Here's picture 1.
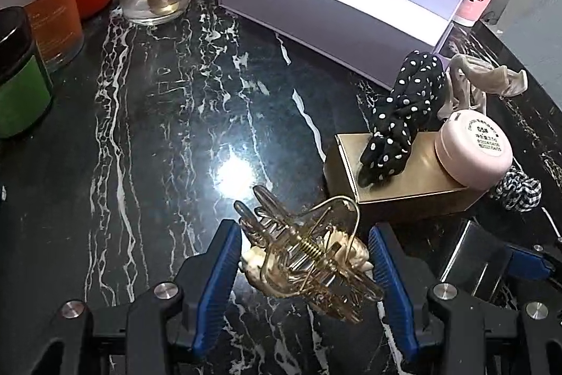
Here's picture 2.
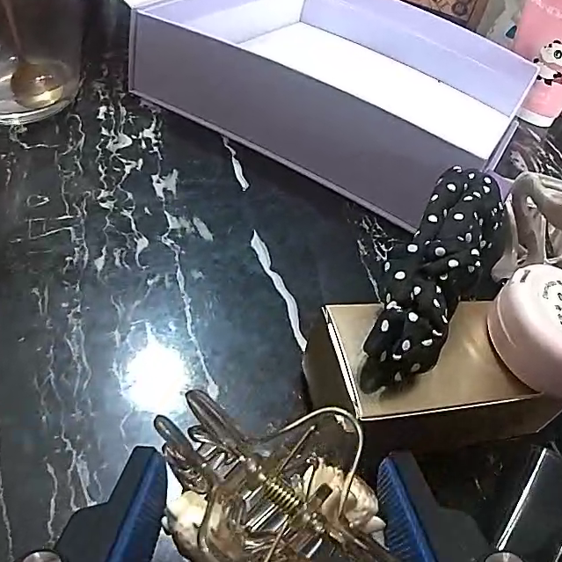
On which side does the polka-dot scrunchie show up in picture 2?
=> right
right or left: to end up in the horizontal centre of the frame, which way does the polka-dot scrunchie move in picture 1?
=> left
